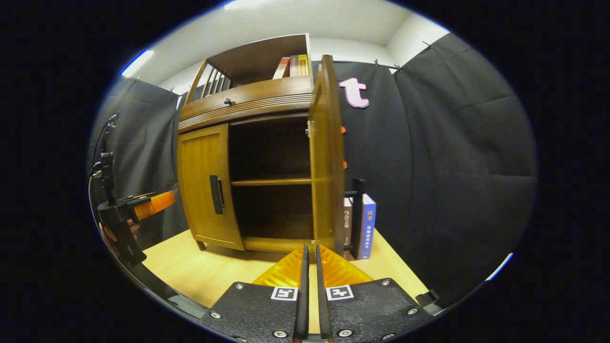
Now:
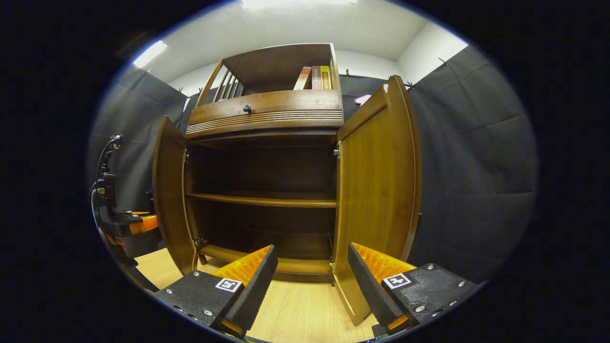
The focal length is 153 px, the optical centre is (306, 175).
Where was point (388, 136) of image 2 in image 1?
[325, 108]
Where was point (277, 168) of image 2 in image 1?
[265, 153]
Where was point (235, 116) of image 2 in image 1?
[219, 109]
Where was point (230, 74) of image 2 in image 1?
[216, 71]
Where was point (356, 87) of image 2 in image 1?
[342, 71]
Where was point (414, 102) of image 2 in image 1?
[401, 83]
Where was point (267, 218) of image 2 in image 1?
[260, 202]
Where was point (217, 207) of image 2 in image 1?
hidden
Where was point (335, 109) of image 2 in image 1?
[306, 93]
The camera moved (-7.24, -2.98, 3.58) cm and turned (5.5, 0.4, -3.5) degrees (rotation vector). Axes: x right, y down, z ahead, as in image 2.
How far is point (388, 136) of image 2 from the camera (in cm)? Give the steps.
Match in image 1: (325, 108)
Lens distortion: too large to triangulate
Estimated depth ≈ 16.8 cm
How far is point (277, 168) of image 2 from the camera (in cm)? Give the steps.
Match in image 1: (265, 153)
Lens distortion: small
Corrected for the turn = (265, 153) rotated by (-5.5, -0.4, 3.5) degrees = (265, 165)
Disparity in x = 265 - 277 = -12 px
Pixels from centre = 265 - 306 = -41 px
Depth = (focal length × move right - pixels from centre × move ahead) / disparity = (153 × (-7.24) - (-41) × 3.58) / (-12) = (-1107.72 - (-146.78)) / (-12) = -960.94 / (-12) = 80.1 cm
